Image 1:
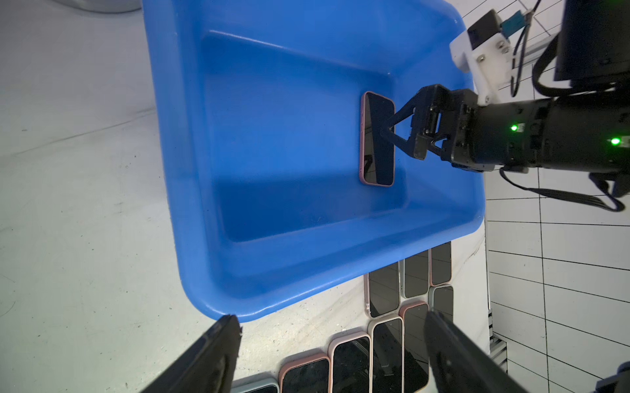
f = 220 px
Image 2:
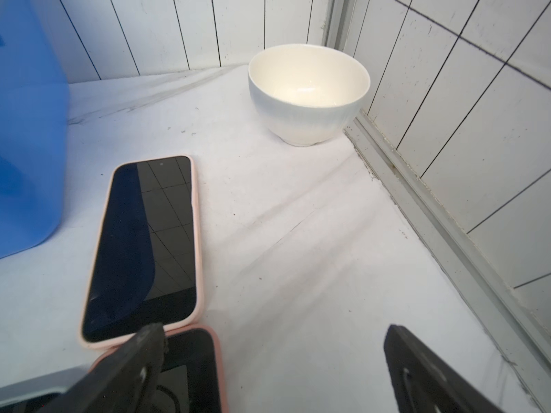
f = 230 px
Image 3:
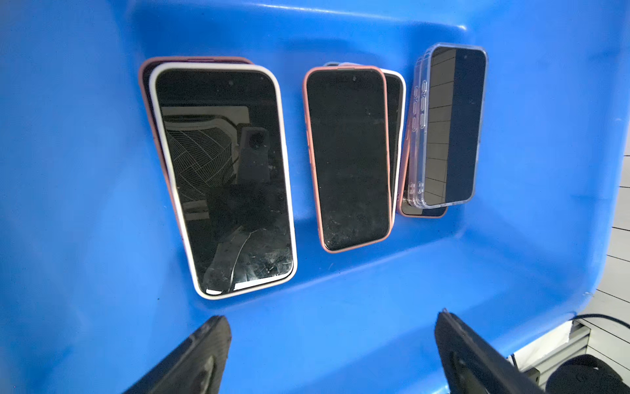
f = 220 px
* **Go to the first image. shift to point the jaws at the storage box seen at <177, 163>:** 9.2 cm left, 4.2 cm up.
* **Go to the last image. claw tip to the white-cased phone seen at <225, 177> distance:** 10.8 cm.
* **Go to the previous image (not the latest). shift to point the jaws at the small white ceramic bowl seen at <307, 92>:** 3.8 cm right, 7.8 cm up.
